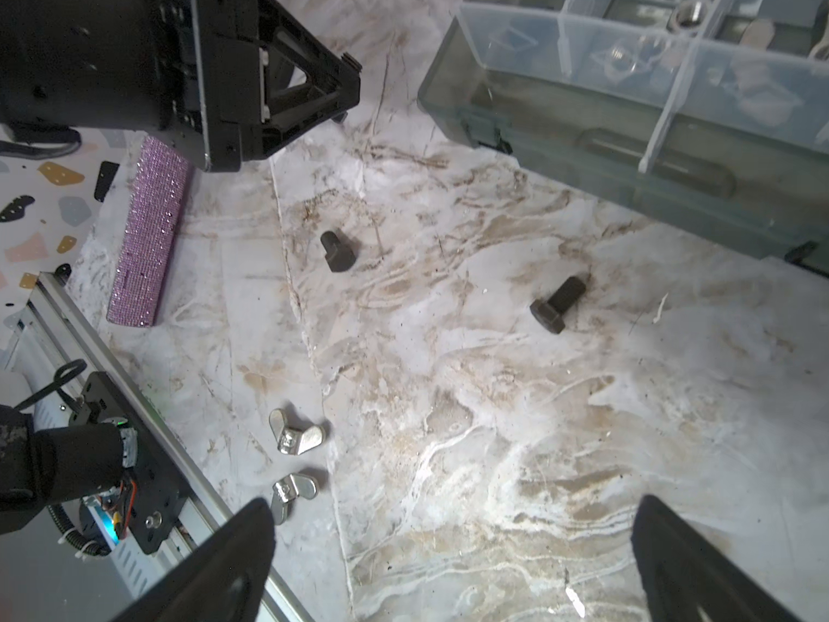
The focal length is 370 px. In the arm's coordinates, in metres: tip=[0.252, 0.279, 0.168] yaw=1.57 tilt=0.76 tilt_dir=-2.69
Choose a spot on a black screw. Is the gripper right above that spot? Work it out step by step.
Black screw: pixel (547, 311)
Going straight down, the gripper lands at: (546, 443)
Gap right in the picture ≈ 0.007 m
Gap up in the picture ≈ 0.074 m
Picture right, in the arm's axes = (cos(yaw), sin(yaw)) = (cos(1.57), sin(1.57)) = (0.001, 1.000)
Picture up, in the arm's axes = (-sin(yaw), cos(yaw)) = (-1.000, 0.001)
Move = gap right · picture right + gap up · picture up = 0.007 · (0.001, 1.000) + 0.074 · (-1.000, 0.001) = (-0.074, 0.007) m
Goal = tip + move = (0.252, 0.279) + (-0.074, 0.007) = (0.178, 0.286) m
Distance to move = √((-0.074)² + 0.007²) = 0.074 m
Lined up (within 0.02 m)? 0.074 ≥ 0.02, so no
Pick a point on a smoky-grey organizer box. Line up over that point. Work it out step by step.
Smoky-grey organizer box: pixel (805, 161)
Going straight down, the gripper lands at: (546, 443)
Gap right in the picture ≈ 0.147 m
Gap up in the picture ≈ 0.146 m
Picture right, in the arm's axes = (cos(yaw), sin(yaw)) = (cos(1.57), sin(1.57)) = (0.001, 1.000)
Picture up, in the arm's axes = (-sin(yaw), cos(yaw)) = (-1.000, 0.001)
Move = gap right · picture right + gap up · picture up = 0.147 · (0.001, 1.000) + 0.146 · (-1.000, 0.001) = (-0.146, 0.147) m
Goal = tip + move = (0.252, 0.279) + (-0.146, 0.147) = (0.106, 0.426) m
Distance to move = √((-0.146)² + 0.147²) = 0.207 m
Lined up already (within 0.02 m)? 0.207 ≥ 0.02, so no
